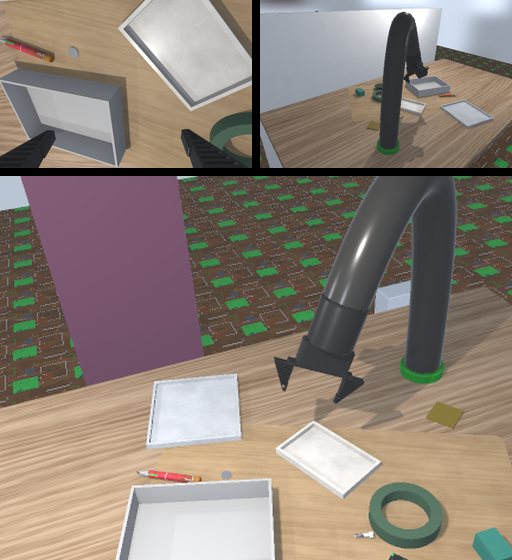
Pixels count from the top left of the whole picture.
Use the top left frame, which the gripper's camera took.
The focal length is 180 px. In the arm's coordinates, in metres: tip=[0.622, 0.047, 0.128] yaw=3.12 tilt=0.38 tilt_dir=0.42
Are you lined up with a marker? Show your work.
Marker: at (28, 50)
Going straight down, the gripper lands at: (163, 50)
Gap right in the picture ~ -0.235 m
Gap up in the picture ~ -0.029 m
Picture right, in the arm's axes = (cos(yaw), sin(yaw)) = (cos(3.12), sin(3.12)) = (-1.000, 0.022)
Picture up, in the arm's axes = (-sin(yaw), cos(yaw)) = (-0.022, -1.000)
Move = gap right * picture right + gap up * picture up = -0.235 * (-1.000, 0.022) + (-0.029) * (-0.022, -1.000) = (0.236, 0.024) m
New position = tip + move = (0.622, 0.047) + (0.236, 0.024) = (0.858, 0.071) m
Distance to move = sqrt(0.236**2 + 0.024**2) = 0.237 m
Lined up (within 0.02 m)? 0.237 >= 0.02, so no
